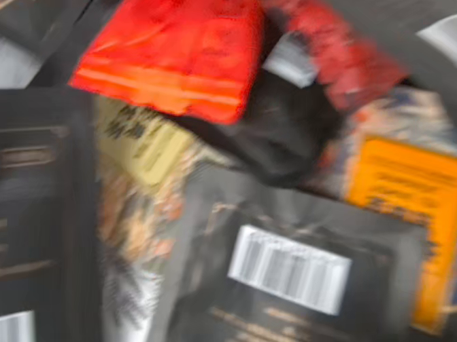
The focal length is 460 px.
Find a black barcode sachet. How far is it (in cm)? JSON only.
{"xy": [292, 270], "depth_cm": 14.2}
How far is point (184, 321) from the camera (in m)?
0.149
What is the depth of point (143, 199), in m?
0.159
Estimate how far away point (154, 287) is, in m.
0.159
